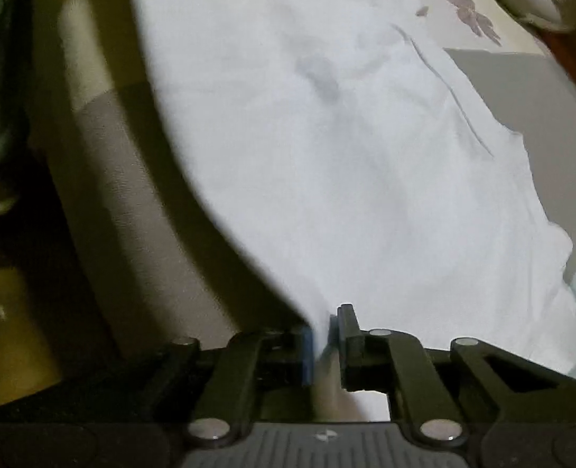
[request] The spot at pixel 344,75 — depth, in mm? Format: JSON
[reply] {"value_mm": 200}
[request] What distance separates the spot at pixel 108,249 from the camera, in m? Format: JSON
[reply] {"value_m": 0.140}
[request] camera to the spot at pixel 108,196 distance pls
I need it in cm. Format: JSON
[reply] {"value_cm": 13.9}
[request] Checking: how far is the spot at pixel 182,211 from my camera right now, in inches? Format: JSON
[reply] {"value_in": 5.3}
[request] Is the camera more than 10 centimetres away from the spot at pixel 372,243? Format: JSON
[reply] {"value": true}
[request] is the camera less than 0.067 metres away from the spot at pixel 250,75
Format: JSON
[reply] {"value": false}
